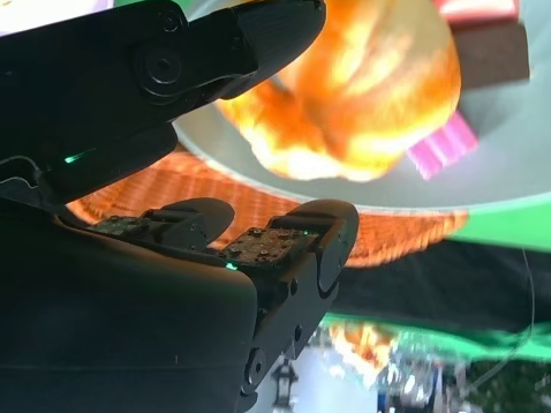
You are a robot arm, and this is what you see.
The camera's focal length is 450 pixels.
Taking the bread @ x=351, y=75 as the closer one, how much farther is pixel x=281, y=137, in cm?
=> 3.5 centimeters
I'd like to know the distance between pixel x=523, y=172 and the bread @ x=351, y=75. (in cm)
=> 12.9 centimeters
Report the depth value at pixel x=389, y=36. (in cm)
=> 14.9 centimeters
